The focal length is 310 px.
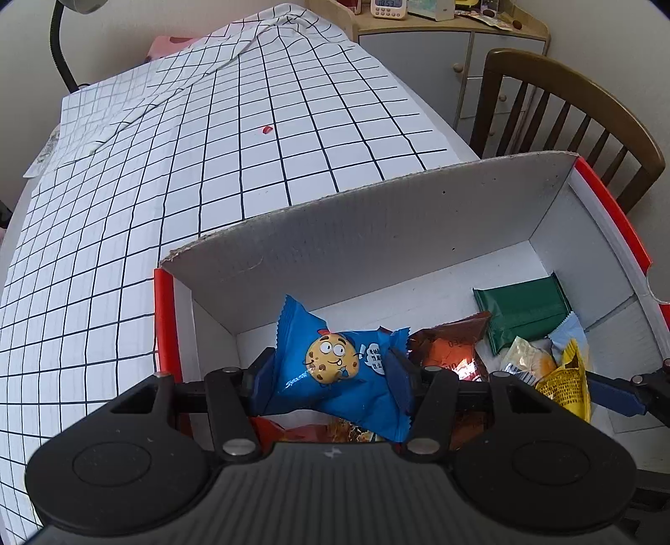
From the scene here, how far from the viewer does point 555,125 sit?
0.514m

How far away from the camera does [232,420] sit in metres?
0.069

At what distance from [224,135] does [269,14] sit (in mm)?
428

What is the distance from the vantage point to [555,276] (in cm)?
22.0

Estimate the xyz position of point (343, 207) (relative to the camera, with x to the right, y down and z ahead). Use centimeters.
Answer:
(0.5, -3.6, 15.5)

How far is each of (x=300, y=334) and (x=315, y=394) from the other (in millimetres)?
30

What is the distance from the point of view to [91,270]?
0.283m

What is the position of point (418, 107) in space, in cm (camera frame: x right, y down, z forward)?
(11.3, -22.4, 35.5)

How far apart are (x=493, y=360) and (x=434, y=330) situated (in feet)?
0.245

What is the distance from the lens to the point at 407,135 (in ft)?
1.077

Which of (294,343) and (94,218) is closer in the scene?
(294,343)

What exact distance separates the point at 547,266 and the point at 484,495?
0.836 ft

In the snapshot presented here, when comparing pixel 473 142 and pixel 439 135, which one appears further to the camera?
pixel 473 142

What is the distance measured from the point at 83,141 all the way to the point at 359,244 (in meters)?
0.611

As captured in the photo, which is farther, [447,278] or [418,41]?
[418,41]

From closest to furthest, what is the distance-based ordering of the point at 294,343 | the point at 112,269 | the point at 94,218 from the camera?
1. the point at 294,343
2. the point at 112,269
3. the point at 94,218

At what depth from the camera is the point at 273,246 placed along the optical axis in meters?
0.162

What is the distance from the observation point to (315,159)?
0.320 m

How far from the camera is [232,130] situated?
36.7 cm

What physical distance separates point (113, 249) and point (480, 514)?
38.2 centimetres

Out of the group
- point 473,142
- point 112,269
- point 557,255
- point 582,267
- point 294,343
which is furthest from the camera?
point 473,142

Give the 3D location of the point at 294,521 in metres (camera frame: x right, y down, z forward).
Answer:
(-0.006, 0.040, 0.040)

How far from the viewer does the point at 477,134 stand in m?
0.652
